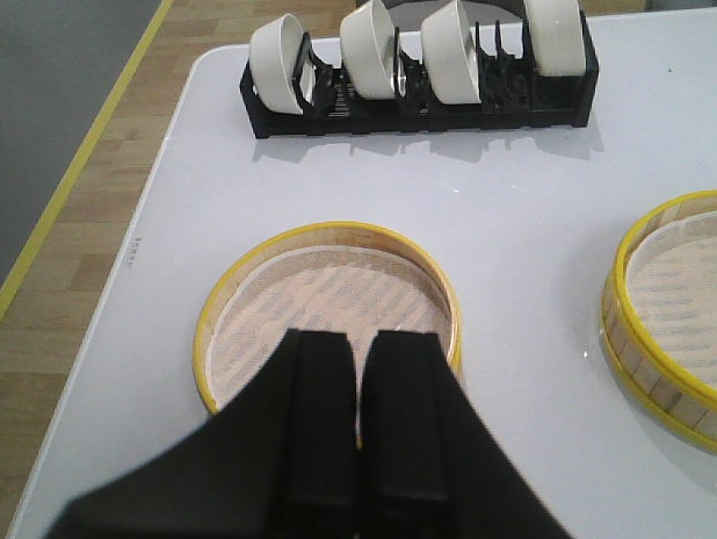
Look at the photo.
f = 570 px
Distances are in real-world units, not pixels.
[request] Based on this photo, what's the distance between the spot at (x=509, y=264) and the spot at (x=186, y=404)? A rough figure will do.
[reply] roughly 33 centimetres
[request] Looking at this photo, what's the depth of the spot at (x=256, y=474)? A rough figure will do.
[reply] roughly 7 centimetres
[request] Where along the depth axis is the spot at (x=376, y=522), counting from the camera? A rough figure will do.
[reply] roughly 8 centimetres
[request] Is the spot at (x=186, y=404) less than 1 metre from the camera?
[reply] yes
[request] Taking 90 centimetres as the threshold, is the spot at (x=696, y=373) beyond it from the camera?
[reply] no
